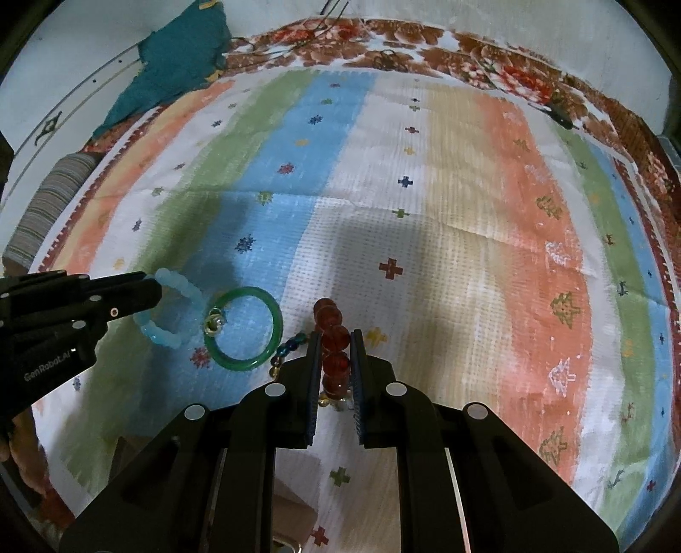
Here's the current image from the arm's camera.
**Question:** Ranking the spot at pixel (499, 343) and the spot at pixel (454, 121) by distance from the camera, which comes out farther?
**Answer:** the spot at pixel (454, 121)

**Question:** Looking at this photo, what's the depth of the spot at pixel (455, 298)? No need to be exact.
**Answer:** 203 mm

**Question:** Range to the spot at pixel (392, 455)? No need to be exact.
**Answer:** 155 mm

